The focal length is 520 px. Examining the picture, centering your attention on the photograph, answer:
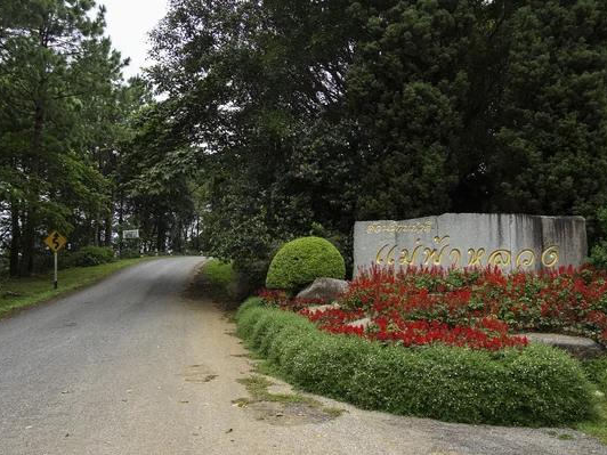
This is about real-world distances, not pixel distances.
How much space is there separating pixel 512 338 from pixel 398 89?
8257 millimetres

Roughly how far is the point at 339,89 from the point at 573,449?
14489 mm

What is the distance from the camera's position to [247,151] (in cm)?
1639

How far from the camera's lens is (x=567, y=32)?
1173 centimetres

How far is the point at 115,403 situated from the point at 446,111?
386 inches

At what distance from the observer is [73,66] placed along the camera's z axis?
17.5 m

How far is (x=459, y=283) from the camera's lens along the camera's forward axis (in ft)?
32.5

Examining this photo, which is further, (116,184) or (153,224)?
(153,224)

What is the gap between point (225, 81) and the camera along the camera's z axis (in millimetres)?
16259

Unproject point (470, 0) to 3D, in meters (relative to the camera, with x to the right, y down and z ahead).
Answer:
(4.48, -6.09, 13.87)

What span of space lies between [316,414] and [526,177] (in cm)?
835

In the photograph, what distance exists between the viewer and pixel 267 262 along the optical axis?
13.2 metres

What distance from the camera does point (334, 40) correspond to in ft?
48.7

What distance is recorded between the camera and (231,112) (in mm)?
17556

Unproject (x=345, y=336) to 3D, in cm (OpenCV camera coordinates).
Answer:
(56, 147, 692)

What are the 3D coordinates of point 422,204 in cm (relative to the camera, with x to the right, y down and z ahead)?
(286, -55, 1238)

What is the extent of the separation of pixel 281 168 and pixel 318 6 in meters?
4.79

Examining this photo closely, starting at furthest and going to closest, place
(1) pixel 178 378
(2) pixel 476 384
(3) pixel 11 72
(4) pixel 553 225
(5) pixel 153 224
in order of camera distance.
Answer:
(5) pixel 153 224
(3) pixel 11 72
(4) pixel 553 225
(1) pixel 178 378
(2) pixel 476 384

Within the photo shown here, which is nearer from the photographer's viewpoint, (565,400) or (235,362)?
(565,400)

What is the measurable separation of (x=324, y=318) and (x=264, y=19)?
37.3ft

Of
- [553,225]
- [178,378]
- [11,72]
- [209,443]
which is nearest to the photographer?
[209,443]

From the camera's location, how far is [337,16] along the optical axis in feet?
48.8
